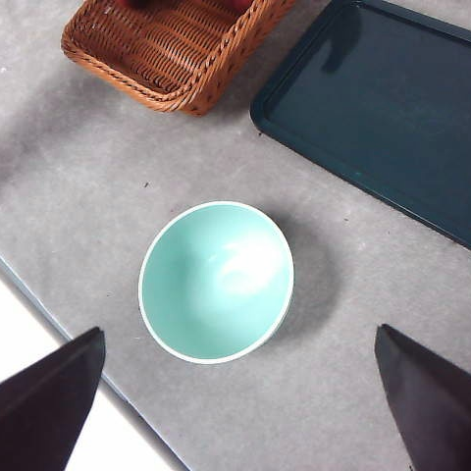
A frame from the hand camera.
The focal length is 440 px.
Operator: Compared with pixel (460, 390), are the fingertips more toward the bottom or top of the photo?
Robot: The fingertips are nearer the top of the photo than pixel (460, 390).
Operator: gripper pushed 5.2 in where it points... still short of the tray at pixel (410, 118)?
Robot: yes
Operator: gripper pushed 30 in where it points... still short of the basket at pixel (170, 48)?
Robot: no
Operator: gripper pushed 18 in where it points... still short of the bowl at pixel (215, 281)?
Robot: no
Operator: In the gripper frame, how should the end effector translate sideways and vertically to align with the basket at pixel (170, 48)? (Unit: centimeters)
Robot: Go 7.5 cm to the left and 8.5 cm up.
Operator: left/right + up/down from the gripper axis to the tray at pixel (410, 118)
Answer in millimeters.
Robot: The in-plane displacement from the gripper axis to the tray at pixel (410, 118) amounts to 140 mm to the right and 29 mm up.
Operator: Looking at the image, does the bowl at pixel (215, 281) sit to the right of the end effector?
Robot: no
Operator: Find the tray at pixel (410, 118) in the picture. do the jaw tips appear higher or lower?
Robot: The jaw tips are lower in the picture.
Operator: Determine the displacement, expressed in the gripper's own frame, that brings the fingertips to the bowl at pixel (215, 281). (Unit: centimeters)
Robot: The fingertips will meet the bowl at pixel (215, 281) after a gripper-frame move of 2.2 cm to the left, 10.0 cm down and 23.0 cm forward.
